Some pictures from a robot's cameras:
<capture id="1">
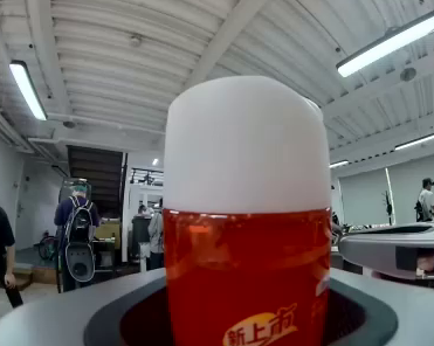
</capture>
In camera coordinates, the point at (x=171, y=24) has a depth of 1.46 meters.
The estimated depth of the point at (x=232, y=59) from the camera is 1.86 meters.
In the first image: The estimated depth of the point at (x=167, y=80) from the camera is 2.25 meters.
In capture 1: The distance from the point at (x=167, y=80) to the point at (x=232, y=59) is 0.92 meters.
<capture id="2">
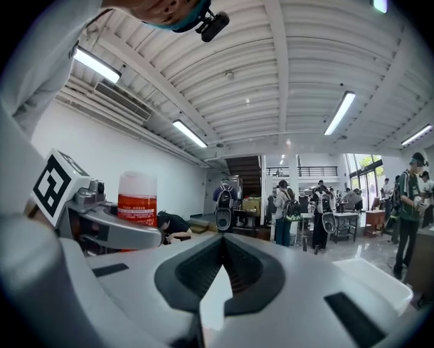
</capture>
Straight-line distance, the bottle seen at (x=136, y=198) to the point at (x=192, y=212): 4.72 meters.
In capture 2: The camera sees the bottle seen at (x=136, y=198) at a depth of 0.13 meters.
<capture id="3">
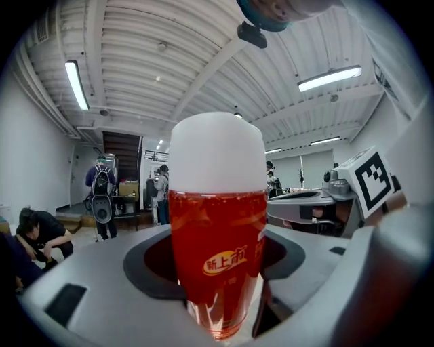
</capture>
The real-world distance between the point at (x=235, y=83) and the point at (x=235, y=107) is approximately 0.70 meters.
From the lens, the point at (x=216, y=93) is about 1.80 meters away.
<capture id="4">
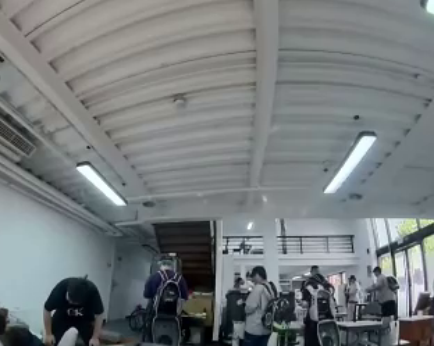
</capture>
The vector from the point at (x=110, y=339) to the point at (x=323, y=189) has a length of 4.48 meters.
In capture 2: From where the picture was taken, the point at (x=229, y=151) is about 3.88 meters away.
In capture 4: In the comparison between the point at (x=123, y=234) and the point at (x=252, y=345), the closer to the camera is the point at (x=252, y=345).
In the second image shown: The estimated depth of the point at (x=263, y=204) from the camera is 3.31 meters.
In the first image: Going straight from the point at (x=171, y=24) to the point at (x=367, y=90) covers 2.63 meters.
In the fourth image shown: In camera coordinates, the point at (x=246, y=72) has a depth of 1.99 meters.
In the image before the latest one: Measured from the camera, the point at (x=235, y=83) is 1.53 meters away.
